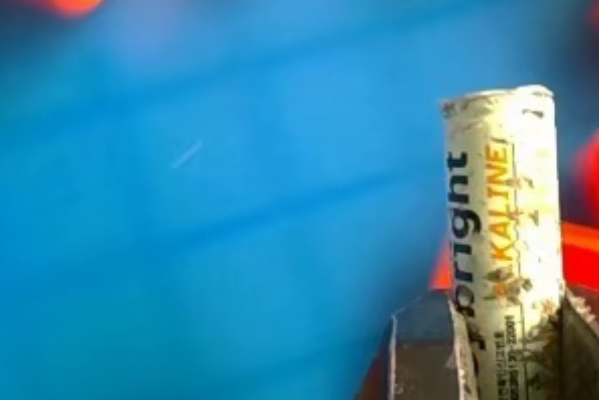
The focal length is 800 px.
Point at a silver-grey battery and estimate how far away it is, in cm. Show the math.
Pixel: (505, 243)
Edges: (455, 293), (563, 287)
Apparent span = sqrt((563 - 455)^2 + (293 - 287)^2) = 108 px
Real span ≈ 1.3 cm
Depth = focal length * real span / apparent span = 800 * 1.3 / 108 = 9.6 cm
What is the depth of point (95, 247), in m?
0.147
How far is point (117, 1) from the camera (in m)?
0.148
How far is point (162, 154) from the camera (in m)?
0.149
